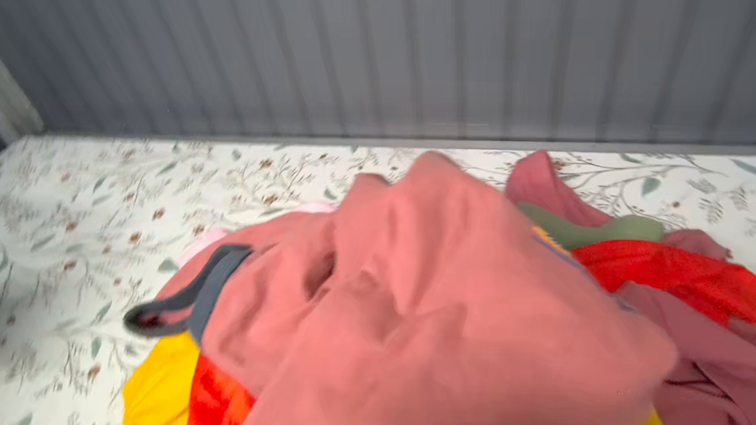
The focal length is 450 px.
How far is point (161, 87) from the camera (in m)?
0.68
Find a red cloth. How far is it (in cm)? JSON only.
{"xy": [716, 286], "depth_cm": 30.6}
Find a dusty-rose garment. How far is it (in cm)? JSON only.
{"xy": [432, 356], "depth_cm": 21.1}
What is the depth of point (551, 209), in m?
0.43
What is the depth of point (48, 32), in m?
0.67
